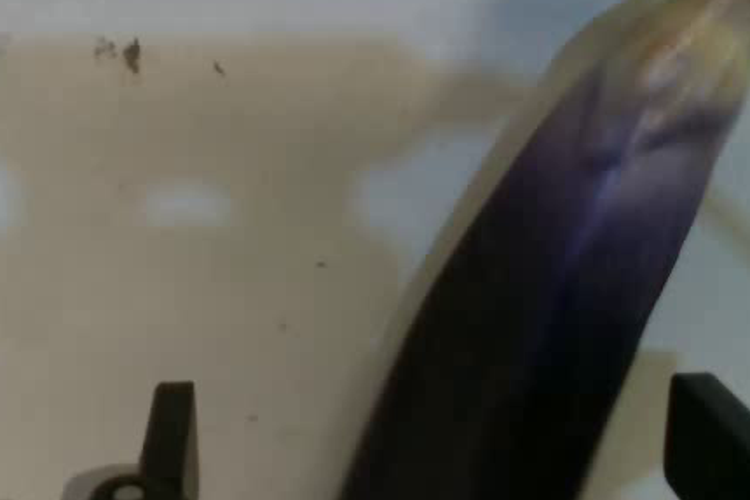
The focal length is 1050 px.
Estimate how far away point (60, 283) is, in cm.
23.2
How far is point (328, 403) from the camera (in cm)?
24.0
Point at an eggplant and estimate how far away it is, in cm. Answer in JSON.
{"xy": [496, 401], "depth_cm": 20.1}
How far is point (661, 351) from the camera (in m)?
0.234
